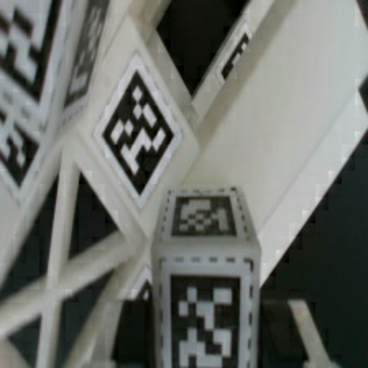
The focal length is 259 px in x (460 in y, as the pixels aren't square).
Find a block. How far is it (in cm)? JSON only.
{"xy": [206, 272], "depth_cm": 6.9}
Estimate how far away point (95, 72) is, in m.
0.098
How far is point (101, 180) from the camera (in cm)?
11.5
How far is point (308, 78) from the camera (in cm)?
9.9
